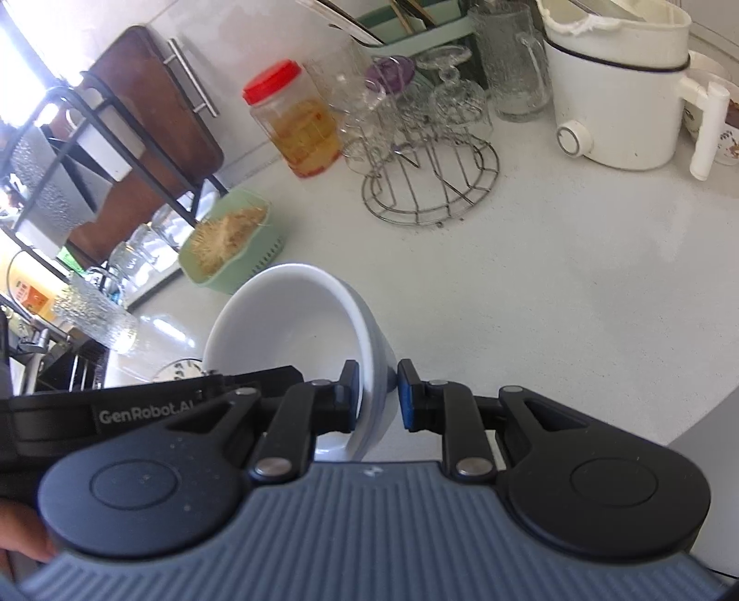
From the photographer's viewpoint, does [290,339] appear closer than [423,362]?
Yes

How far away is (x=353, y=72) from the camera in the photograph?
38.2cm

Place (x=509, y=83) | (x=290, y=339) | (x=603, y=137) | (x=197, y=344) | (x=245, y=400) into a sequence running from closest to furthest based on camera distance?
(x=245, y=400)
(x=290, y=339)
(x=603, y=137)
(x=509, y=83)
(x=197, y=344)

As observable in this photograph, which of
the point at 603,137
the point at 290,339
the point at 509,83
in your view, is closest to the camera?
the point at 290,339

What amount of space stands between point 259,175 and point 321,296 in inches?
19.24

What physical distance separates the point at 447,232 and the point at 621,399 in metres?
0.23

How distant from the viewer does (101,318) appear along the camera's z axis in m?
0.42

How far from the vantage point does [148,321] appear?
1.571 ft

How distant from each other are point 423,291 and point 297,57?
40.4 cm

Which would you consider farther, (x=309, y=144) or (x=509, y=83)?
(x=309, y=144)

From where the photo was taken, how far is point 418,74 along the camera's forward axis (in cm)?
32.0

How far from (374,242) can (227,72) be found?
0.36m

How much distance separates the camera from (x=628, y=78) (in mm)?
195

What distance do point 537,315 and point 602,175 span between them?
0.19 metres

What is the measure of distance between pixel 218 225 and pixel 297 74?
0.763 feet

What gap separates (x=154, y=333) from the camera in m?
0.45

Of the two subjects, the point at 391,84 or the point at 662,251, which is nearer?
the point at 662,251

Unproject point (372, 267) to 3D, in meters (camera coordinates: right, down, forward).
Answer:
(-0.002, -0.016, 0.350)

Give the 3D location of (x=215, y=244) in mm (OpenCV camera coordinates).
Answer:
(-189, -46, 375)

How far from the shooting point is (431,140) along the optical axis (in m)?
0.40

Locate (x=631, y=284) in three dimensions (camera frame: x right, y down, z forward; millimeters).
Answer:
(218, 1, 230)

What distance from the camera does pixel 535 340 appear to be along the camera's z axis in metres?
0.24

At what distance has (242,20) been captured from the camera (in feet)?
1.19
